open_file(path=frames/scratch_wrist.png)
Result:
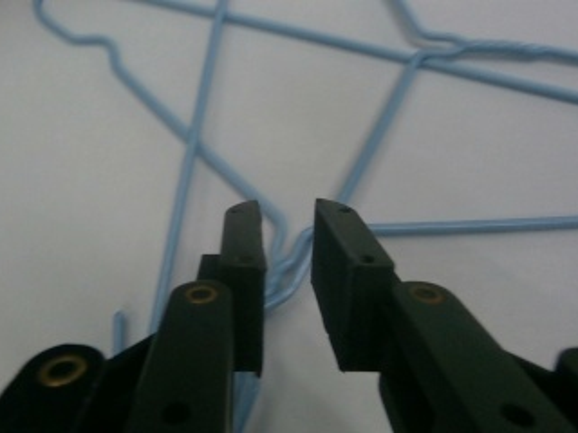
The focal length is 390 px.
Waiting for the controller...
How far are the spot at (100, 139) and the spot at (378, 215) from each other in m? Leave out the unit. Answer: 0.138
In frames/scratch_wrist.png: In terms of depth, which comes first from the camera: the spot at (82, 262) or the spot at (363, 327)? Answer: spot at (363, 327)
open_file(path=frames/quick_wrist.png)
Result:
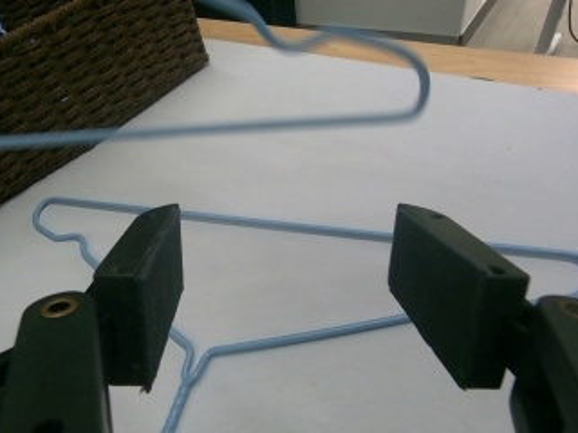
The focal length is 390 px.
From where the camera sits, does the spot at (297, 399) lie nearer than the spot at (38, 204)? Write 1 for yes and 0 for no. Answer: 1
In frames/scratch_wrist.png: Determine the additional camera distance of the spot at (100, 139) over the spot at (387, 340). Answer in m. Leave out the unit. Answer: 0.113
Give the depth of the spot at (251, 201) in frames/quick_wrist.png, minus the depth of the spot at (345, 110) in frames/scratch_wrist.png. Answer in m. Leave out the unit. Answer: 0.112
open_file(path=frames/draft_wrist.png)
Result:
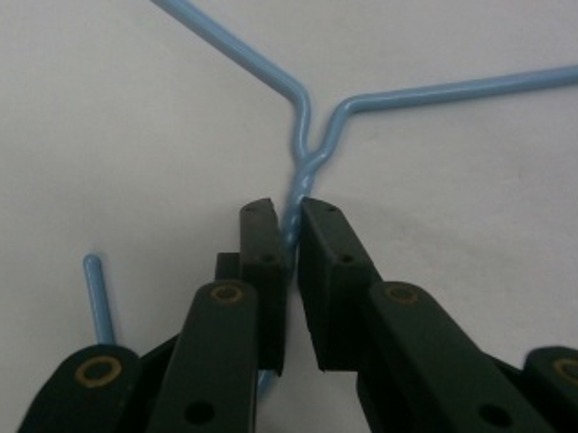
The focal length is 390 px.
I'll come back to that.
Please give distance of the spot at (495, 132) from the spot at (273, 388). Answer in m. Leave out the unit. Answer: 0.096
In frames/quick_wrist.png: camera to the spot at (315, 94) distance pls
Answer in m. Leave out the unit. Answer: 0.390
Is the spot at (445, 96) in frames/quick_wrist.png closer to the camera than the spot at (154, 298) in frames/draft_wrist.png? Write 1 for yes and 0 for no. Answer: 0
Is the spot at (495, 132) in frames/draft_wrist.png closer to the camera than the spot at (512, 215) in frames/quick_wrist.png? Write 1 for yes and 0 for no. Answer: 1
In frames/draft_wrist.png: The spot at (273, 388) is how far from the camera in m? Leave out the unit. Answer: 0.109
